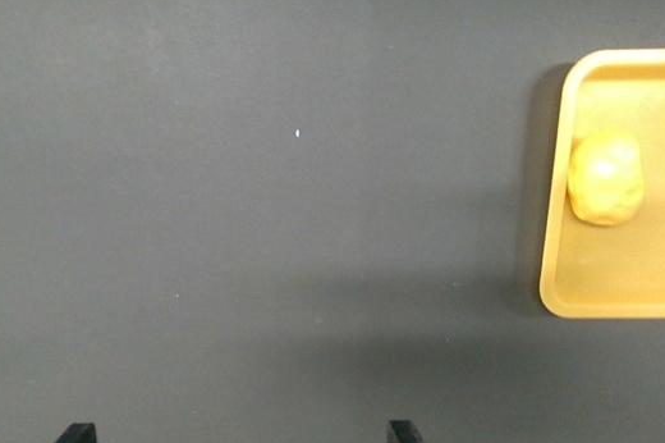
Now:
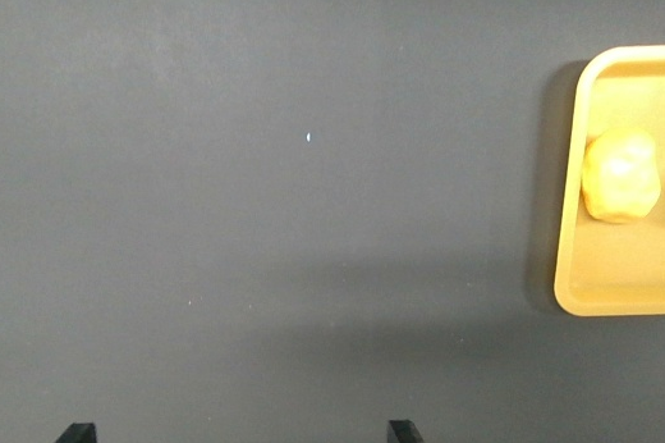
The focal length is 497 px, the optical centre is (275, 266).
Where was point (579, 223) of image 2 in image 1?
[565, 224]
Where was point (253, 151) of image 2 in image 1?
[243, 146]
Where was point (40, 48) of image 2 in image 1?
[35, 40]
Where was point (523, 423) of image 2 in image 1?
[509, 425]
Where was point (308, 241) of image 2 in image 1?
[296, 237]
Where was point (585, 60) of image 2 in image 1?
[571, 62]
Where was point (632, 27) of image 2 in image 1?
[618, 32]
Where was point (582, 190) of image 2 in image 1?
[568, 191]
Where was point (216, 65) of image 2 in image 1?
[208, 61]
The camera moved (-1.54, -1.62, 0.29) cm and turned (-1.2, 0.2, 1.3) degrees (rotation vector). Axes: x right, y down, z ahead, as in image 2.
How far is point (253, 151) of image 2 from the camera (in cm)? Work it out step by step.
Match in image 1: (243, 146)
Lens distortion: small
With the camera's turn undone = (243, 146) rotated by (1.2, -0.2, -1.3) degrees = (238, 136)
Parallax in x = 238 - 253 = -15 px
Pixels from centre = 238 - 275 = -37 px
Depth = (focal length × move right - pixels from centre × move ahead) / parallax = (497 × (-1.54) - (-37) × 0.29) / (-15) = (-765.38 - (-10.73)) / (-15) = -754.65 / (-15) = 50.3 cm
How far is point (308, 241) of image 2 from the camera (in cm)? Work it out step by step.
Match in image 1: (296, 237)
Lens distortion: small
With the camera's turn undone = (296, 237) rotated by (1.2, -0.2, -1.3) degrees = (294, 226)
Parallax in y = 226 - 241 = -15 px
Pixels from centre = 226 - 266 = -40 px
Depth = (focal length × move down - pixels from centre × move ahead) / parallax = (497 × (-1.62) - (-40) × 0.29) / (-15) = (-805.14 - (-11.6)) / (-15) = -793.54 / (-15) = 52.9 cm
